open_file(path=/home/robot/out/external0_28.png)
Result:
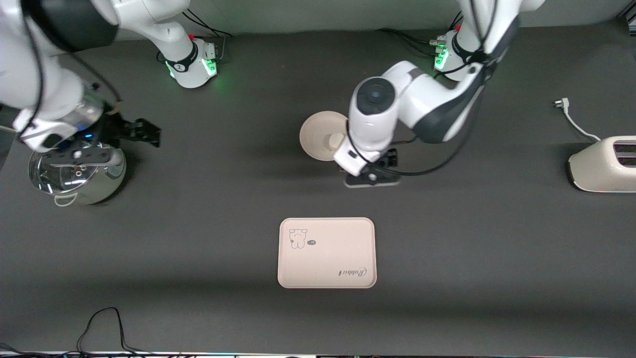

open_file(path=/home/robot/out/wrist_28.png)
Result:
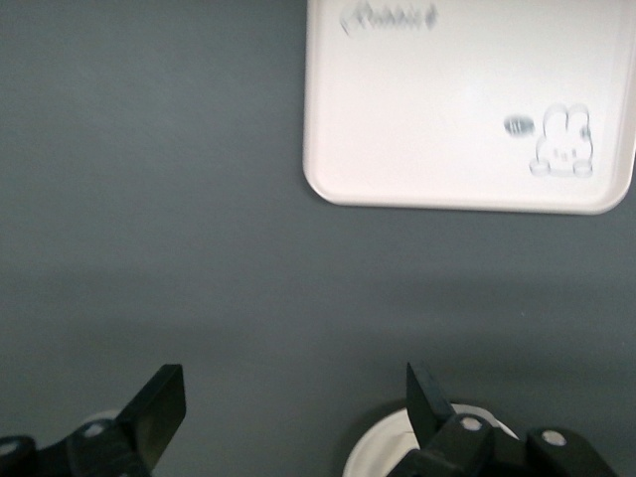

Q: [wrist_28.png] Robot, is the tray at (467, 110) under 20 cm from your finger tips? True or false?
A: false
